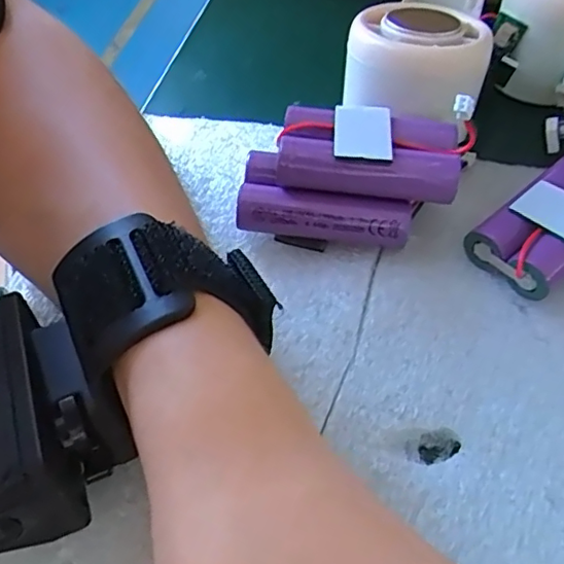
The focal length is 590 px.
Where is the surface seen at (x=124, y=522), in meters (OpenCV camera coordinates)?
(-0.046, 0.070, 0.172)

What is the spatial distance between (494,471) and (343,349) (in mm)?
62

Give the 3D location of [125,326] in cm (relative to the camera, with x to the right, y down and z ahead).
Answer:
(-3.6, 1.0, 13.6)

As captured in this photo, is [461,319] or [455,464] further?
[461,319]

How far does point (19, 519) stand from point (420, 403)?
12.2cm

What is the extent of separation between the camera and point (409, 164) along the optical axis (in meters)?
0.214

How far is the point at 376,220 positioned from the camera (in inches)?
8.65

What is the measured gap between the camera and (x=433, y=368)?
0.662 ft

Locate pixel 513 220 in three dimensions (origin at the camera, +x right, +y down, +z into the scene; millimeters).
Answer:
(86, -23, 221)

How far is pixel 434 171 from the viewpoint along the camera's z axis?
215 mm

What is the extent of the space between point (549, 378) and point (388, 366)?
54mm

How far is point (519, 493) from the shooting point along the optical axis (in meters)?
0.177

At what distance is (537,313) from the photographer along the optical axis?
21.4cm

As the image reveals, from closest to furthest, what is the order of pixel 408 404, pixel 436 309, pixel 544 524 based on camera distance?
1. pixel 544 524
2. pixel 408 404
3. pixel 436 309

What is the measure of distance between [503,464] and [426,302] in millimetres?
63

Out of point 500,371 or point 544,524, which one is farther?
point 500,371

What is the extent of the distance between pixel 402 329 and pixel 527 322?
1.78 inches

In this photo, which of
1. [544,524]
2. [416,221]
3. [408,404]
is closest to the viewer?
[544,524]

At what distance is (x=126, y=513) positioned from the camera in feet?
0.569

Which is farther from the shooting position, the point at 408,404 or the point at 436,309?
the point at 436,309

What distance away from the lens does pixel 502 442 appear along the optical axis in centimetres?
18.7

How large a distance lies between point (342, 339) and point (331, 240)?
0.135 ft

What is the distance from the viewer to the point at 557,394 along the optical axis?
0.196m
